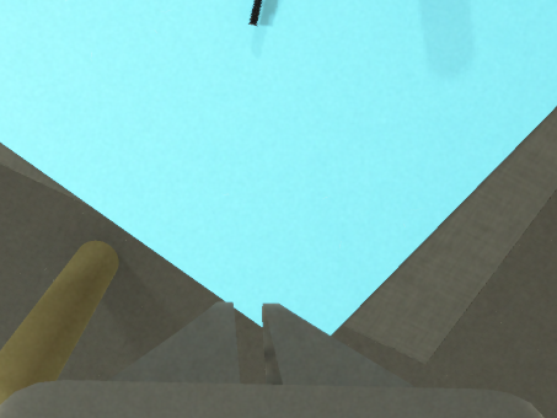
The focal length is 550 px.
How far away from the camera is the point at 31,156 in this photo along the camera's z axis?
12.92 inches

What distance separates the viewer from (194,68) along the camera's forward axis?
0.317m

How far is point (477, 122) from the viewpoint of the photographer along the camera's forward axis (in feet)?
1.102

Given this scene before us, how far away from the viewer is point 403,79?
0.326 m

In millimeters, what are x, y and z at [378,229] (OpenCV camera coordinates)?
(62, 13, 354)

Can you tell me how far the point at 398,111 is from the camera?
0.331 m

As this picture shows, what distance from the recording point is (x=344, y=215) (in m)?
0.350

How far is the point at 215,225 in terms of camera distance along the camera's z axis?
0.348 m

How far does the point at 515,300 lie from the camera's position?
1171mm

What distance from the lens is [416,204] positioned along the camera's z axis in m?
0.350
